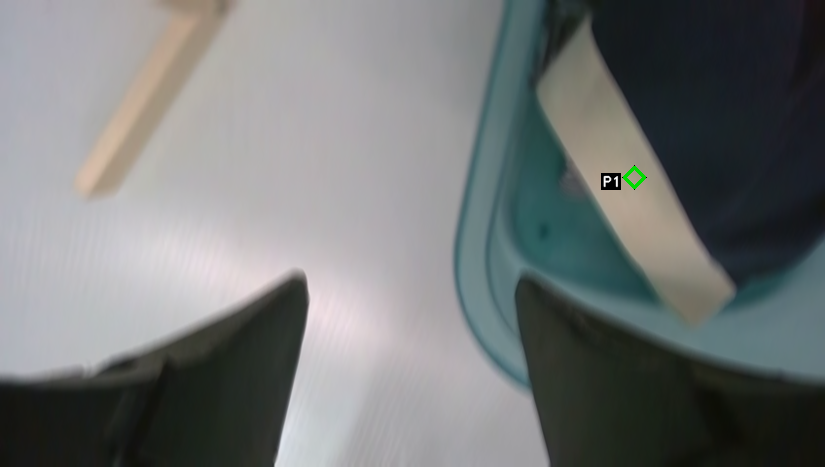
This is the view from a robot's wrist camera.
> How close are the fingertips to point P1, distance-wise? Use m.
Around 0.129 m
